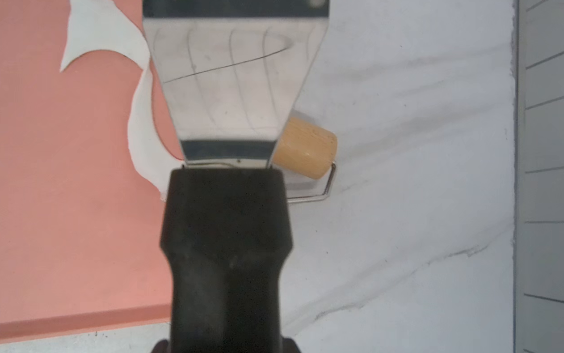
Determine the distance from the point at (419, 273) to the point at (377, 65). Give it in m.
0.197 metres
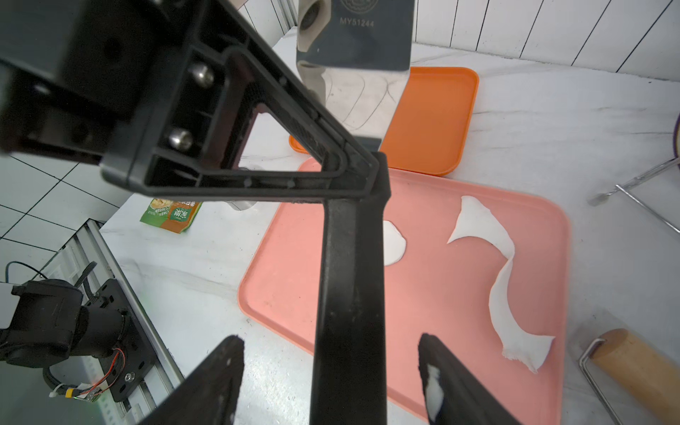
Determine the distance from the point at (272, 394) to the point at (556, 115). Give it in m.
0.546 metres
